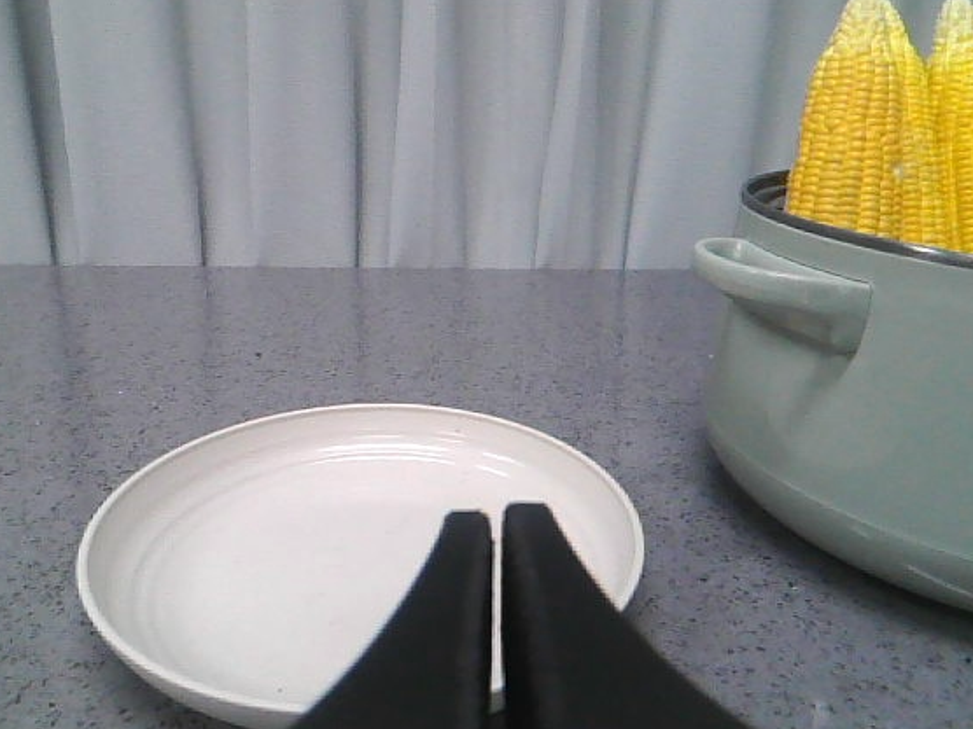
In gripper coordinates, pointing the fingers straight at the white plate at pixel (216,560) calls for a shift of 4in to the left and 5in down.
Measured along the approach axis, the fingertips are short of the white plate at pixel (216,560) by 7in.
